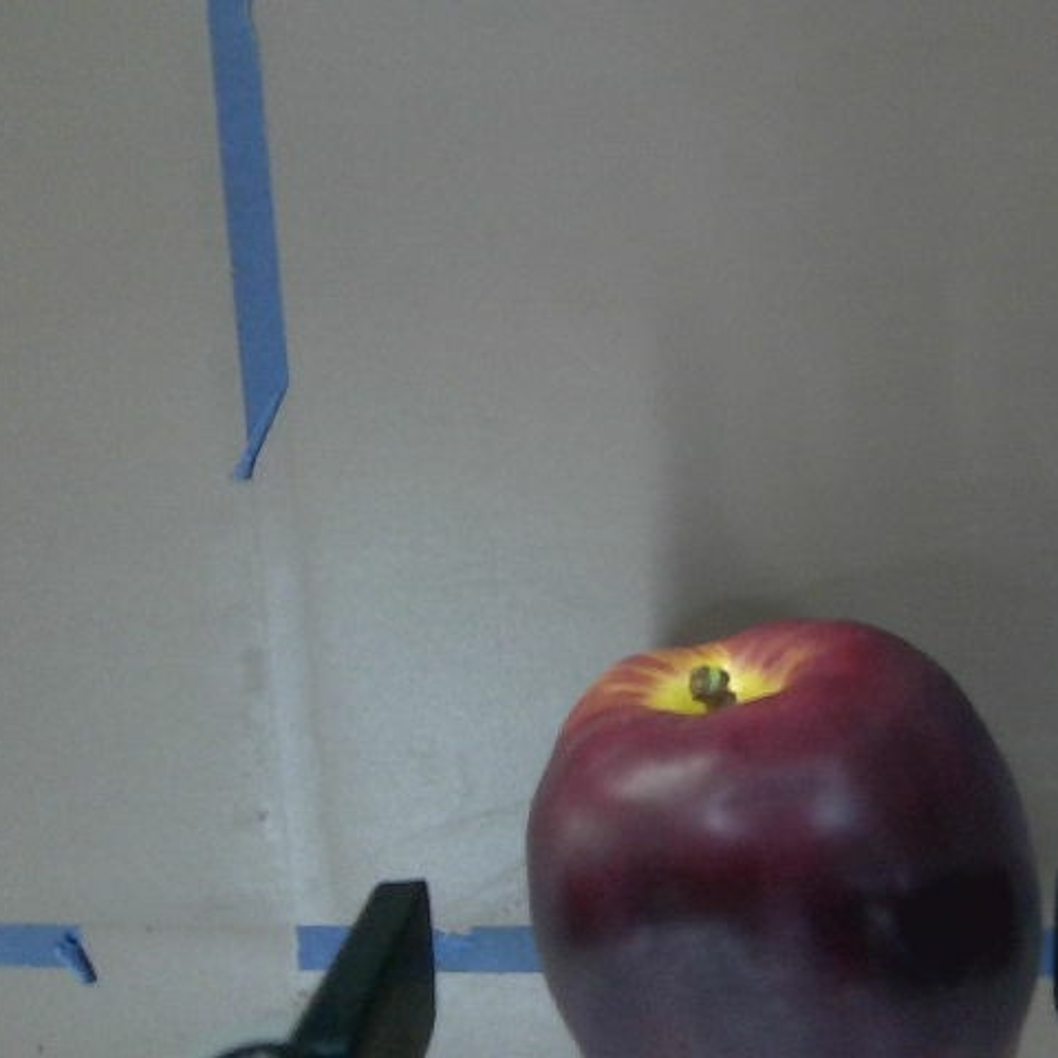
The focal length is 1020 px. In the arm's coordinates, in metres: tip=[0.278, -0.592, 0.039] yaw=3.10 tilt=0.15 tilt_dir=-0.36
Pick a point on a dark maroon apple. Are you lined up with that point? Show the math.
Dark maroon apple: at (781, 865)
Where the gripper would land: (739, 905)
Offset right in the picture ≈ 0.008 m
Offset up in the picture ≈ 0.010 m
Picture right, in the arm's axes = (cos(yaw), sin(yaw)) = (cos(3.10), sin(3.10)) = (-0.999, 0.042)
Picture up, in the arm's axes = (-sin(yaw), cos(yaw)) = (-0.042, -0.999)
Move = offset right * picture right + offset up * picture up = 0.008 * (-0.999, 0.042) + 0.010 * (-0.042, -0.999) = (-0.008, -0.010) m
New position = tip + move = (0.278, -0.592) + (-0.008, -0.010) = (0.270, -0.602) m
Distance to move = sqrt((-0.008)^2 + (-0.010)^2) = 0.013 m
Lined up (within 0.02 m)? 0.013 < 0.02, so yes
